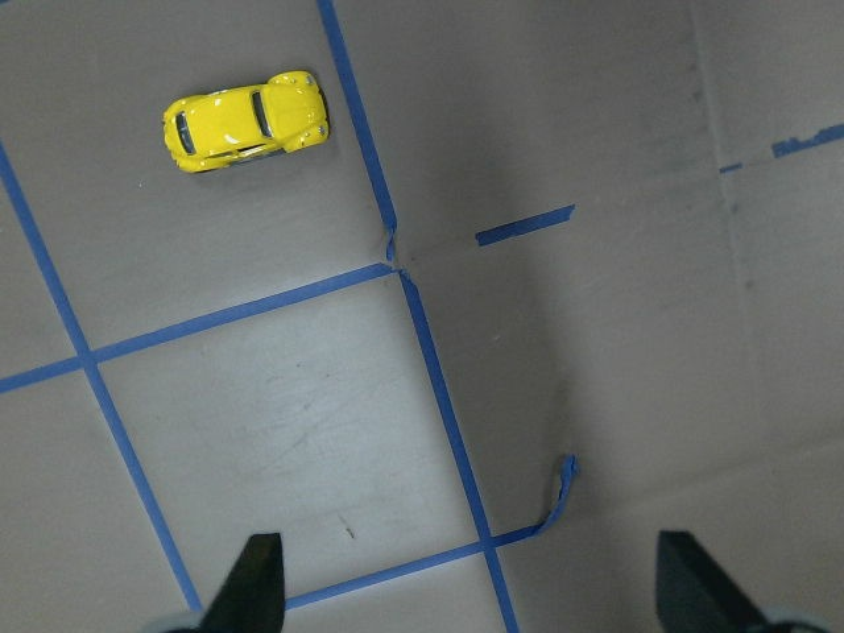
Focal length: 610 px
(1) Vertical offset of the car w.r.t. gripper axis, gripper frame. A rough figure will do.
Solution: 15 cm up
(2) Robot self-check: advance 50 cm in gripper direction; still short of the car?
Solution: no
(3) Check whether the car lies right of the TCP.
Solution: no
